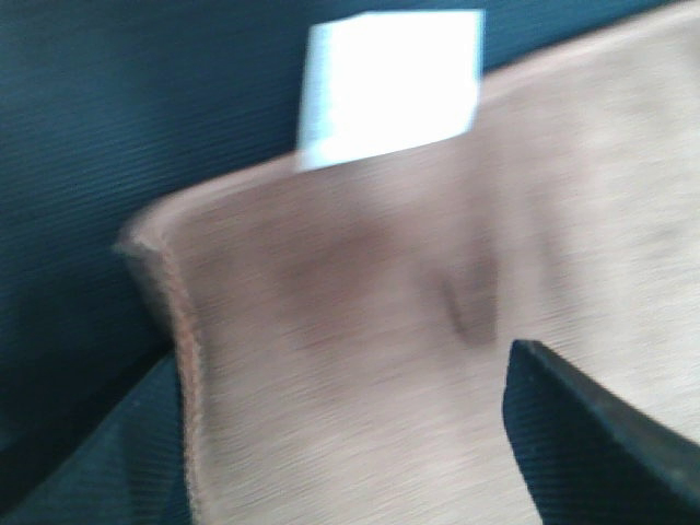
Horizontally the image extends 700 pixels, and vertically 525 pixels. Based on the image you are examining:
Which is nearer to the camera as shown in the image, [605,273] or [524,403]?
[524,403]

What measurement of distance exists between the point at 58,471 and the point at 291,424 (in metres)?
0.067

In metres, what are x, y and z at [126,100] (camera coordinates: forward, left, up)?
(0.113, 0.046, 0.029)

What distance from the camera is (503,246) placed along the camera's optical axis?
13.5 cm

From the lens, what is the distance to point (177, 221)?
11.7cm

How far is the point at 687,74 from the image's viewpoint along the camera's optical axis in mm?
138

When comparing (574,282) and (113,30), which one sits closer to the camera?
(113,30)

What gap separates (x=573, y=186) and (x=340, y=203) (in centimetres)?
6.0

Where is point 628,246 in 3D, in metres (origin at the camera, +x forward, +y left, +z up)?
(0.143, -0.073, -0.002)

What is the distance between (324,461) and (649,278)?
0.098m

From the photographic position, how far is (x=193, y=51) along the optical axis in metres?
0.113

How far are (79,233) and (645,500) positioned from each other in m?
0.110

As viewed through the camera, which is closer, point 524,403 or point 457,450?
point 524,403

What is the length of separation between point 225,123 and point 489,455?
10.7cm

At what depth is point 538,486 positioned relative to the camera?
0.337 feet

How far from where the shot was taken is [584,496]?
86 millimetres

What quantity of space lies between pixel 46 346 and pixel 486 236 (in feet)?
0.338

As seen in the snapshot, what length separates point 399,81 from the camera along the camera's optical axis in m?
0.124

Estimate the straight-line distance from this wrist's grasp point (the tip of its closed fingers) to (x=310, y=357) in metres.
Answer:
0.013

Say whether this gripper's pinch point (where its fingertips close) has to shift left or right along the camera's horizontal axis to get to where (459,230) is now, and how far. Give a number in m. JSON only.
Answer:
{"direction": "right", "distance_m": 0.027}

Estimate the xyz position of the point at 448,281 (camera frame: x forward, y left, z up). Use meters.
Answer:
(0.133, -0.025, -0.011)

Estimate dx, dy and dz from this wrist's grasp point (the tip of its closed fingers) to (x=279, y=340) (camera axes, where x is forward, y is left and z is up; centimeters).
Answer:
(0.6, 1.6, 0.8)

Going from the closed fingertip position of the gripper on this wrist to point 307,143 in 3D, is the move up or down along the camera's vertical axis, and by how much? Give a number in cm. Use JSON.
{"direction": "up", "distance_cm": 5.3}

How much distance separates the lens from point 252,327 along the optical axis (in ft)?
0.410

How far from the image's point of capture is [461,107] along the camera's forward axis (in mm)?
128
